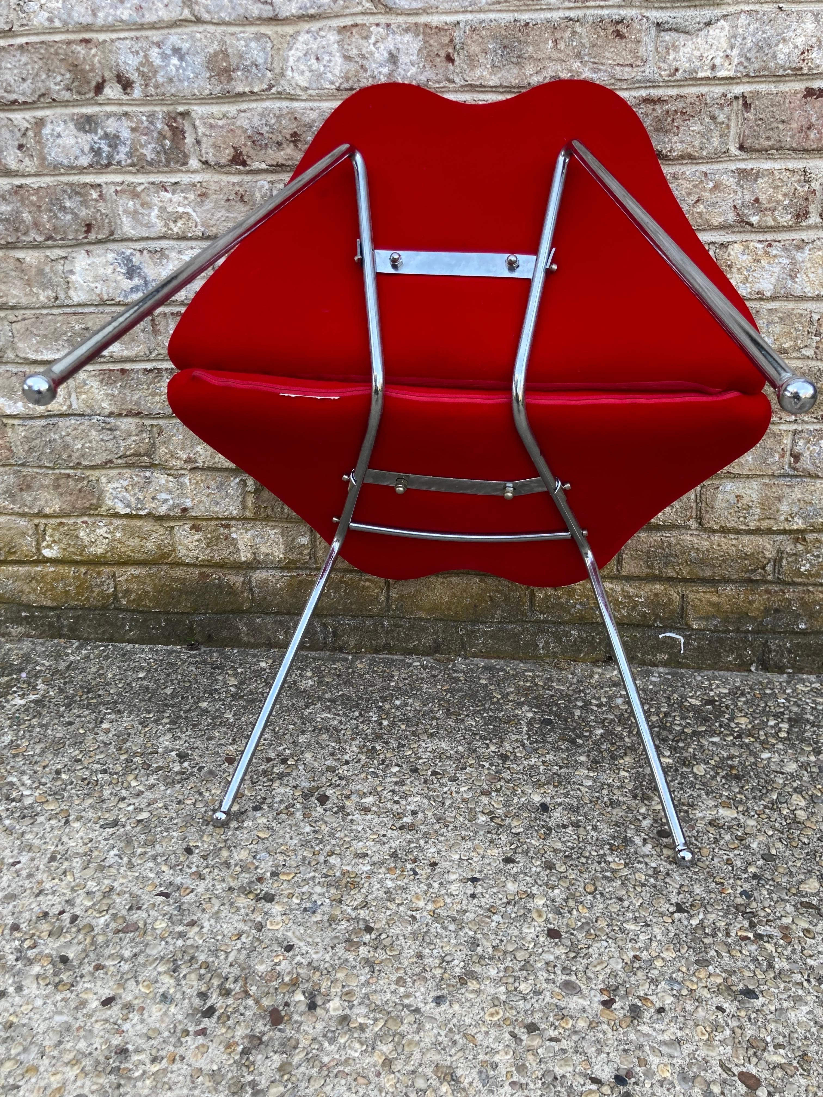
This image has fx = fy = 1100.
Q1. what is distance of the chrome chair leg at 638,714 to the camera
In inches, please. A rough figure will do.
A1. 42 inches.

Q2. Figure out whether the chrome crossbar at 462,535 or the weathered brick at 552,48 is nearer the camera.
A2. The chrome crossbar.

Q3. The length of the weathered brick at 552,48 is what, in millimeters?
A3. 209 millimeters.

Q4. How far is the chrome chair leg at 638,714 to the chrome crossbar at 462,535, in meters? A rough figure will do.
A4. 0.25 meters.

